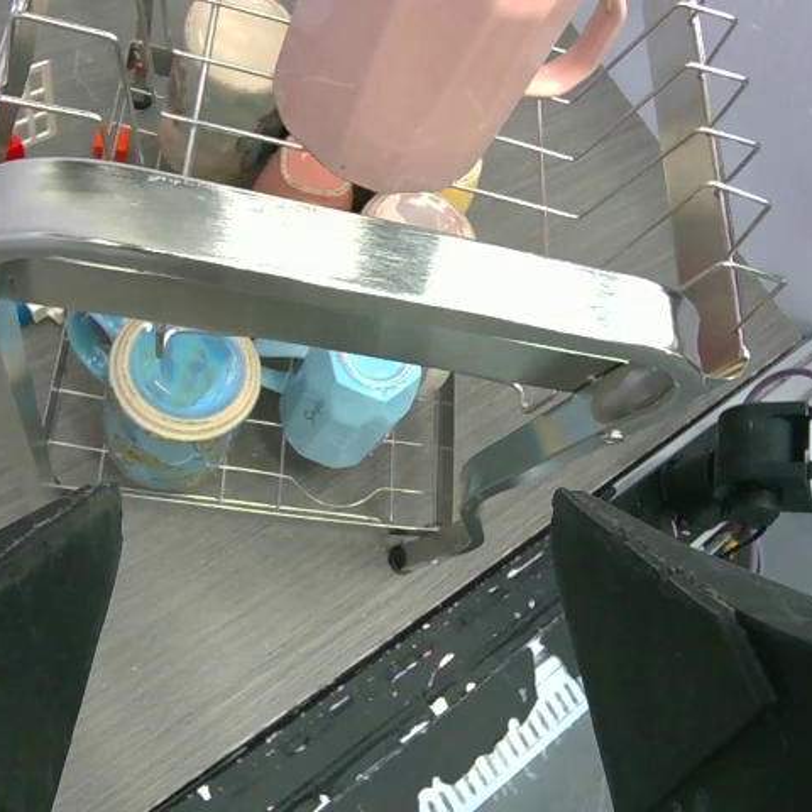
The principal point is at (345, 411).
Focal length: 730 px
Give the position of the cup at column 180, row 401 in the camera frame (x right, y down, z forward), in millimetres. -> [-90, -5, 395]
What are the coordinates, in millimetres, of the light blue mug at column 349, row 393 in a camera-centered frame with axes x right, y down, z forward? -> [2, -10, 440]
